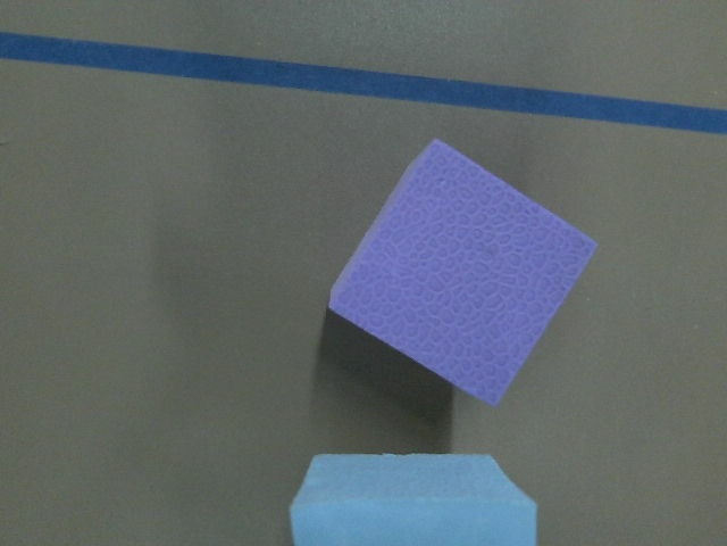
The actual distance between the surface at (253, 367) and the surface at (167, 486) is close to 0.062 meters.
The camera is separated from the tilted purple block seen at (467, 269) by 0.159 meters.
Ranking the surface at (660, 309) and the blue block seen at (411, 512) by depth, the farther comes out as the surface at (660, 309).
